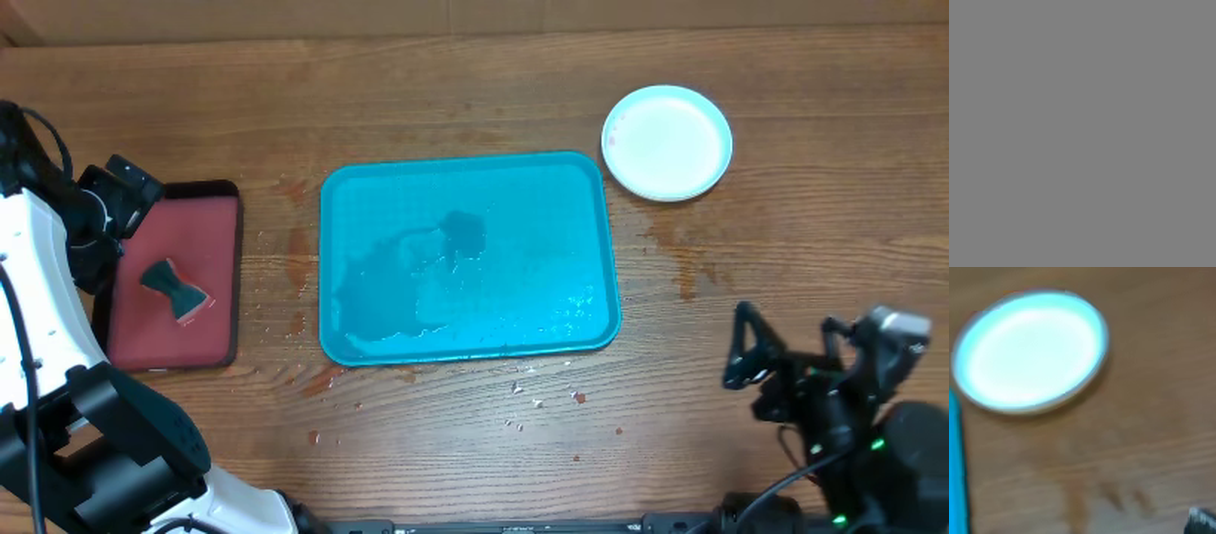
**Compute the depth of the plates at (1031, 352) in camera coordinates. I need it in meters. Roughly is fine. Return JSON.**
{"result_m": 0.53}

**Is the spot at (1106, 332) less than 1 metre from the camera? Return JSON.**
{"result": true}

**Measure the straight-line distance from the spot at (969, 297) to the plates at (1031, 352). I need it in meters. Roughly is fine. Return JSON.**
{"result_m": 0.19}

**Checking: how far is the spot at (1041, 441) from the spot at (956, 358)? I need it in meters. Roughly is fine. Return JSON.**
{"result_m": 0.16}

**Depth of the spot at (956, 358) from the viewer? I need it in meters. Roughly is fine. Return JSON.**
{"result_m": 0.51}

